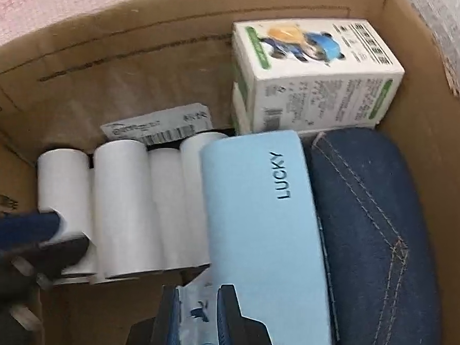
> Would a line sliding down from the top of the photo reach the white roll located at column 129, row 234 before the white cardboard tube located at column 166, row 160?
No.
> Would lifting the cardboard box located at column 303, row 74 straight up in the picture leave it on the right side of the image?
Yes.
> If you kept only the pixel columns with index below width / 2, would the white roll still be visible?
Yes.
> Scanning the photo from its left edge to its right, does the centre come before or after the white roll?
After.
